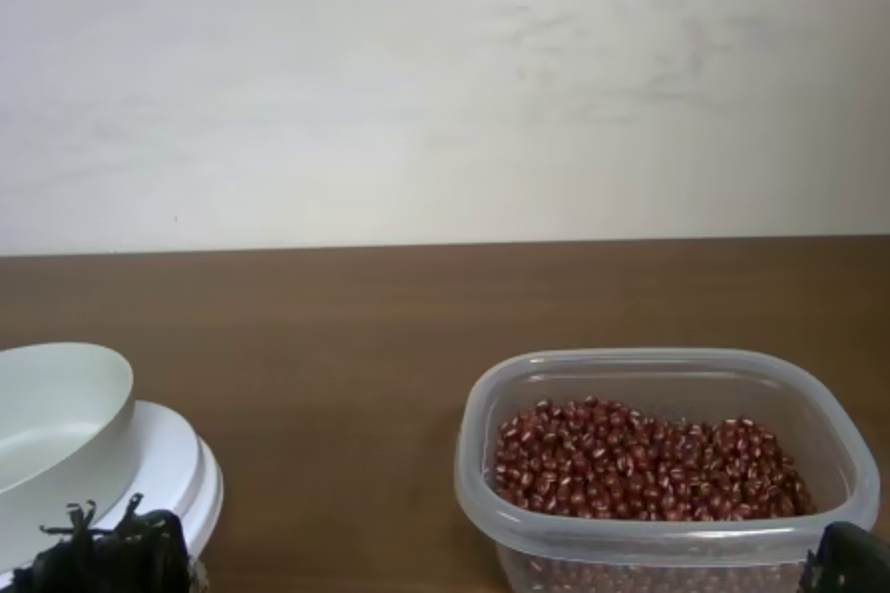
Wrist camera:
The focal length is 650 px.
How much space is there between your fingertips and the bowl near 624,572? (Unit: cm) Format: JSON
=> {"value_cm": 16.3}
